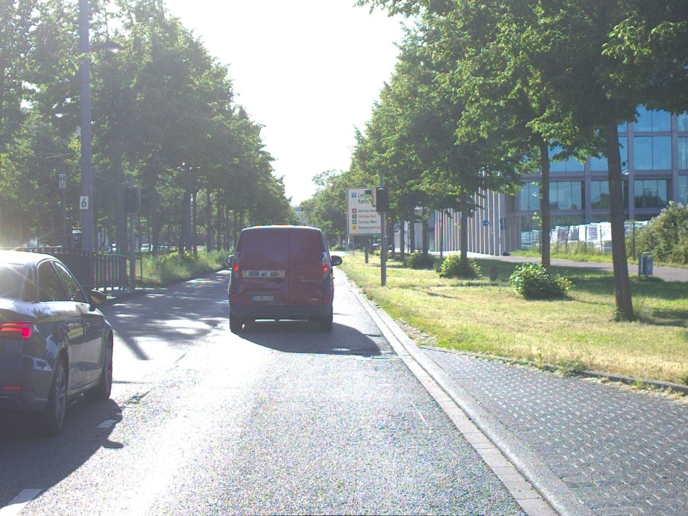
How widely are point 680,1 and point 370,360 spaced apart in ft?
20.5

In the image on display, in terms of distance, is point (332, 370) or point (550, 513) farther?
point (332, 370)

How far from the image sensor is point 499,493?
30.0 feet

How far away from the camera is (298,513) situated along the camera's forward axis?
27.4ft

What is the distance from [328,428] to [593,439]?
2308 mm

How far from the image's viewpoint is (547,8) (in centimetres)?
2845

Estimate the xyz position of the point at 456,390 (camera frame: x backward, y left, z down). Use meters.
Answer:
(-15.32, -1.17, 1.36)

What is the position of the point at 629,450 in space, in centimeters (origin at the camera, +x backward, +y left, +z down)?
(-1044, -202, 135)

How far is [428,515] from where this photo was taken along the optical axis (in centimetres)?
828

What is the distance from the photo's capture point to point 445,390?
1577 centimetres

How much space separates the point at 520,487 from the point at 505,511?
88cm

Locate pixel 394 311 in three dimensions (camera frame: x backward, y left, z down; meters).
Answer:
(-31.94, -1.08, 1.15)

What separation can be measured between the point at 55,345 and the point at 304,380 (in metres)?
6.51

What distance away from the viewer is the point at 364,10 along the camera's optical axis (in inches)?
1096

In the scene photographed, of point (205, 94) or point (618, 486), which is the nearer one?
point (618, 486)

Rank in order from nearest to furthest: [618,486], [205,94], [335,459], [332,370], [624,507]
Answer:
1. [624,507]
2. [618,486]
3. [335,459]
4. [332,370]
5. [205,94]

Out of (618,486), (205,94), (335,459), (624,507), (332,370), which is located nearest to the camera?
(624,507)

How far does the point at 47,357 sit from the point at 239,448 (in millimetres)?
1674

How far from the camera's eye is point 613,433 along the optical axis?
11.4 m

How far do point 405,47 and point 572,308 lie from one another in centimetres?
2701

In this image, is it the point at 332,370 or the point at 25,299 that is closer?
the point at 25,299

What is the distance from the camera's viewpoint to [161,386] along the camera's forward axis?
15860 mm

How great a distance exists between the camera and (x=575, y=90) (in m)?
28.4
